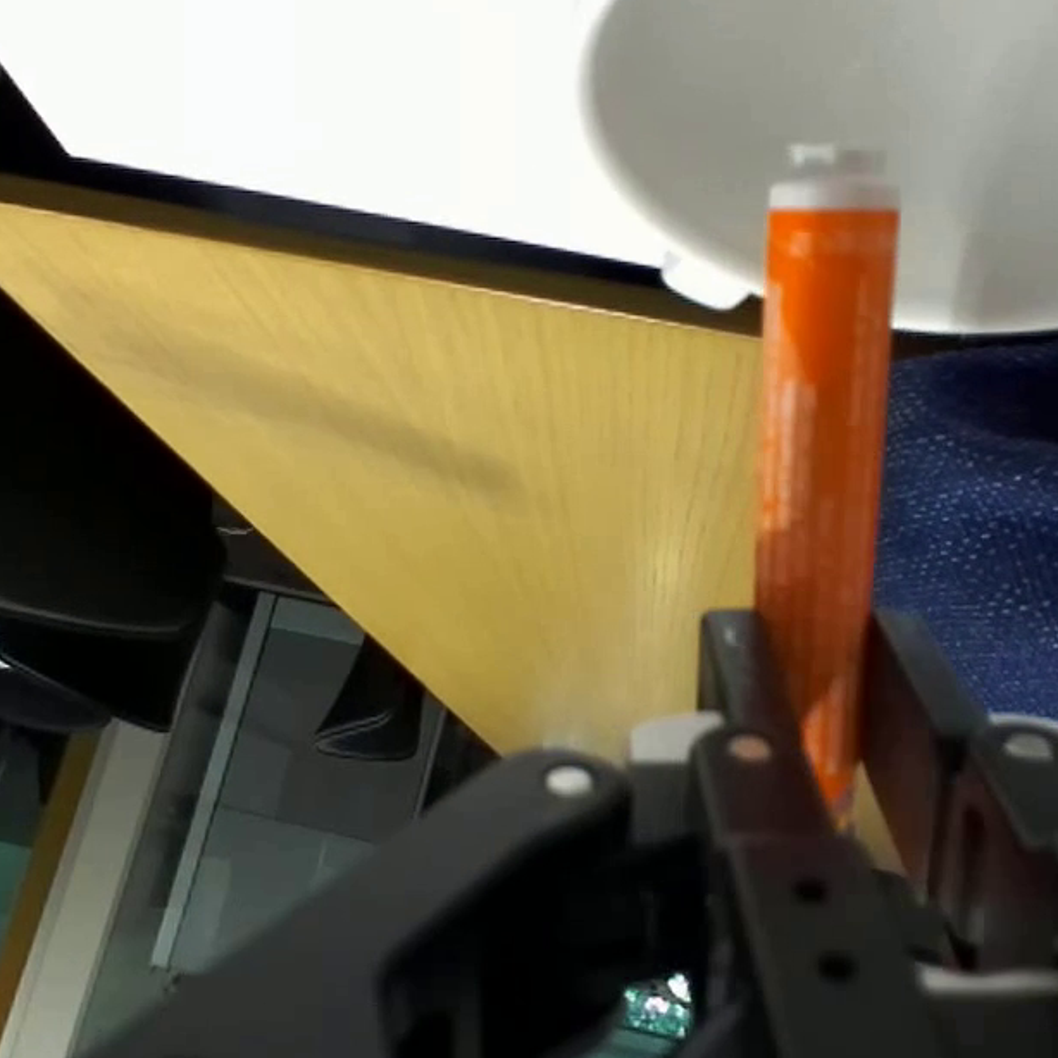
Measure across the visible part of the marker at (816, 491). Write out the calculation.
Physical span ≈ 1.5 cm
Edge pixels: (757, 488), (879, 495)
Apparent span = √((879 − 757)² + (495 − 488)²) = 122 px
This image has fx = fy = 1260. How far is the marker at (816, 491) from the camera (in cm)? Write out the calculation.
Distance = focal length × physical span ÷ apparent span = 1260 × 1.5 ÷ 122 = 15.5 cm
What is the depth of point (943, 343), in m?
0.380
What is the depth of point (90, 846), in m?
4.694
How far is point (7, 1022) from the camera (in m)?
4.473
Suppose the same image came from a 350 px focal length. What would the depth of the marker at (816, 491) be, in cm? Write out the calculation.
Distance = focal length × physical span ÷ apparent span = 350 × 1.5 ÷ 122 = 4.3 cm
